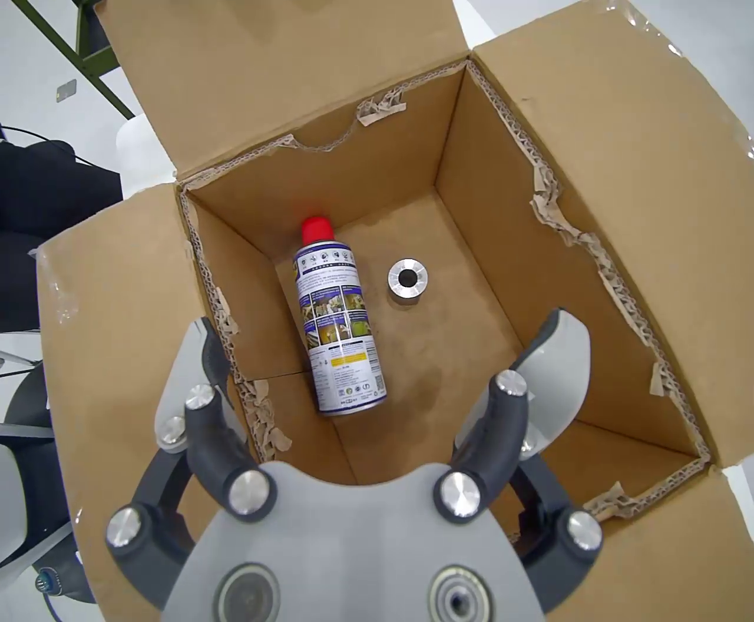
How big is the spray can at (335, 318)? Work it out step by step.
True size ≈ 19.4 cm
Endpoints: (315, 217), (354, 412)
Size in pixels = √((354 − 315)² + (412 − 217)²) = 199 px
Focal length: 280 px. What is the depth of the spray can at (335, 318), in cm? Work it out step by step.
Depth = focal length × true size / size in pixels = 280 × 19.4 / 199 = 27.3 cm
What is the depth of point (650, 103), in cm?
15.4
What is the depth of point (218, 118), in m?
0.183
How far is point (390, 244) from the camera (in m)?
0.328
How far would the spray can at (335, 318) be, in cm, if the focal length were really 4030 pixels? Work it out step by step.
Depth = focal length × true size / size in pixels = 4030 × 19.4 / 199 = 392.9 cm
